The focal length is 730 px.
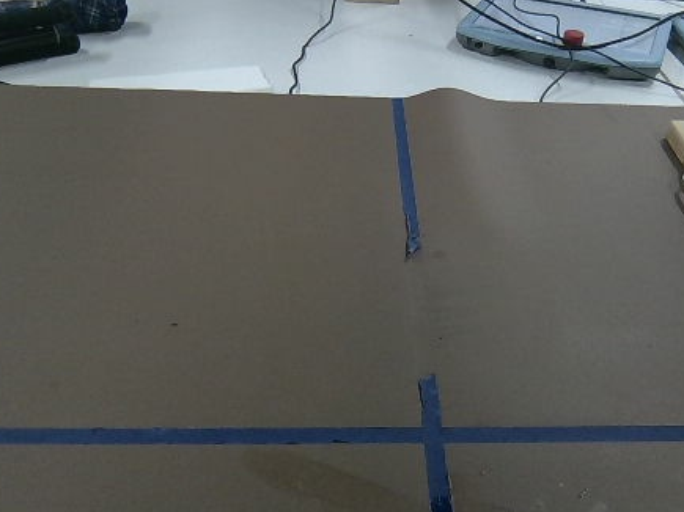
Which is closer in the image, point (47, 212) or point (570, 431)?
point (570, 431)

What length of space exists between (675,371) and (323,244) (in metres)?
0.235

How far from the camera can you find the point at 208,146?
603mm

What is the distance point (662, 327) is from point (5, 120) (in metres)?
0.539

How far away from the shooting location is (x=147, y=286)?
1.507 ft

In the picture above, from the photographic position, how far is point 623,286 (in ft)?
1.515

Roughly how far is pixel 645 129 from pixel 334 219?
317 mm

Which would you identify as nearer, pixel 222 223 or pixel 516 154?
pixel 222 223

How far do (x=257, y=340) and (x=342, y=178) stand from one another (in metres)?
0.186

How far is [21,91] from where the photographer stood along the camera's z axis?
2.233ft

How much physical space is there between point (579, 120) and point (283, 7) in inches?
26.66

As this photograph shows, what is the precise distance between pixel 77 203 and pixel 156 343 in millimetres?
164

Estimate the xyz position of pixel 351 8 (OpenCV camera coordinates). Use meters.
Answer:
(0.016, -0.406, 1.202)

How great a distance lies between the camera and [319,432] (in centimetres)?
36.8

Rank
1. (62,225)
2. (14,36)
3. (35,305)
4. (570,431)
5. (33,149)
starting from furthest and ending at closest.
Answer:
(14,36) → (33,149) → (62,225) → (35,305) → (570,431)

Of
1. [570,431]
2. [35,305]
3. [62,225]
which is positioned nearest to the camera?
[570,431]

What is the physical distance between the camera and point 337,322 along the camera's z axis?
433 millimetres

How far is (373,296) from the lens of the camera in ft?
1.488

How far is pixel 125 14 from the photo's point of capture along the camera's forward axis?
1086mm

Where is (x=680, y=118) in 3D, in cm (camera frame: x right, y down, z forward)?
(31.4, -12.8, 65.7)

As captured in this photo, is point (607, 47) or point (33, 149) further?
point (607, 47)

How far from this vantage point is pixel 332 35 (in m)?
1.101

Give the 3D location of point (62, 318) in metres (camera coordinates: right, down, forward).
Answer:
(-0.160, 0.036, 0.437)
